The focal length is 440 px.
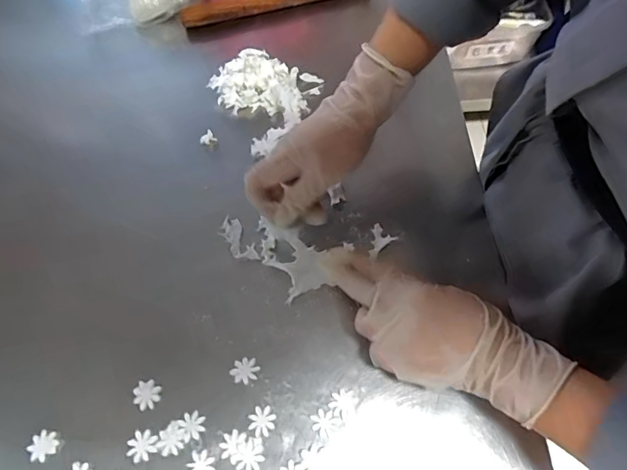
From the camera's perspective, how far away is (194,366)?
0.355 m

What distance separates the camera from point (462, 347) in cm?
29.9

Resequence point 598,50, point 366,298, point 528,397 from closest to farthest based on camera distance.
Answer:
point 598,50 → point 528,397 → point 366,298

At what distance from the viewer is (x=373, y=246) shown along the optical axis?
1.289 feet

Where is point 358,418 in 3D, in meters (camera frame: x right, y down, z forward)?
(0.034, 0.138, 0.331)

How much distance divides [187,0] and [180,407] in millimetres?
461

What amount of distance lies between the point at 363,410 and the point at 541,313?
0.147 metres

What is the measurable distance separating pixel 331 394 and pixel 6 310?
0.467 m

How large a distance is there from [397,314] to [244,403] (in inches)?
5.43

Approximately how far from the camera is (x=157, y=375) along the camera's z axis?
1.155 feet

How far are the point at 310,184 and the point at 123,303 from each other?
0.417 m

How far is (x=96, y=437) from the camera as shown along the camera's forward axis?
332mm

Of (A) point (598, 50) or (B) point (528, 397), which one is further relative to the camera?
(B) point (528, 397)

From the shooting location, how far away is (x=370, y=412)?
332 millimetres

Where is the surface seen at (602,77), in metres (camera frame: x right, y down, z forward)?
(0.113, -0.061, 0.171)

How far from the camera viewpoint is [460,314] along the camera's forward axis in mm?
303

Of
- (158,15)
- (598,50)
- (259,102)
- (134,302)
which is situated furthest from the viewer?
(134,302)

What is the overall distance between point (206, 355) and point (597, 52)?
32.1 centimetres

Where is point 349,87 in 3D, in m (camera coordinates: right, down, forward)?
(0.026, -0.108, 0.322)

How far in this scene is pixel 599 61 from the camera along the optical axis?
0.170 m

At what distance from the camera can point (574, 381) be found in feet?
0.871

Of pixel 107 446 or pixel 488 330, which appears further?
pixel 107 446

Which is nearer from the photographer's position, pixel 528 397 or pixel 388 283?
pixel 528 397
